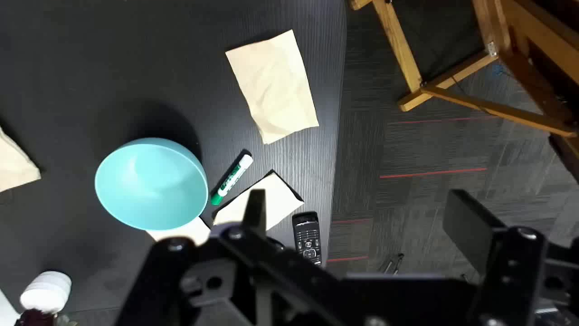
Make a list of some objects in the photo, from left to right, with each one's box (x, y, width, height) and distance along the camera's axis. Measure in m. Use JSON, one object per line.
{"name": "beige cloth", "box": [0, 128, 41, 64], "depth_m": 0.541}
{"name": "light blue bowl", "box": [95, 138, 113, 92], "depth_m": 0.597}
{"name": "beige cloth", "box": [147, 173, 157, 73], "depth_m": 0.660}
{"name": "green whiteboard marker", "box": [211, 154, 42, 52], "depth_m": 0.581}
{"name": "beige cloth", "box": [226, 30, 93, 114], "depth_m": 0.520}
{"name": "black remote control", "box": [292, 212, 29, 53], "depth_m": 0.687}

